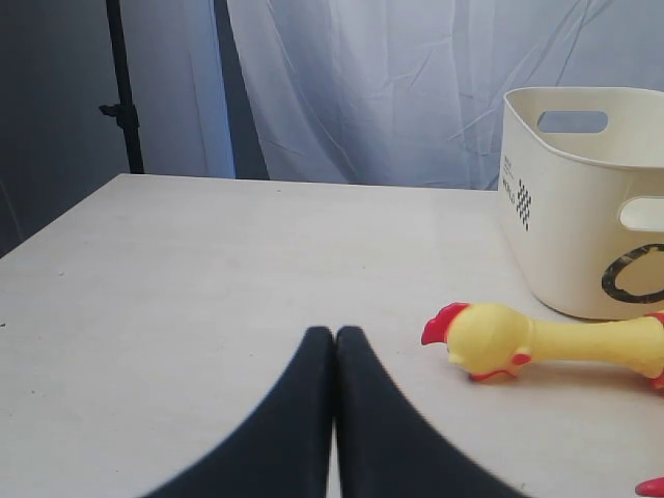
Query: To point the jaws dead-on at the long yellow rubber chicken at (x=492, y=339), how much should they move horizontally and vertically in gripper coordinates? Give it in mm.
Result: The alignment correction needed for the long yellow rubber chicken at (x=492, y=339) in the gripper frame is 108 mm to the right and 124 mm down.
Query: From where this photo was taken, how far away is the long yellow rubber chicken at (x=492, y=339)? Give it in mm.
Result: Its depth is about 350 mm.
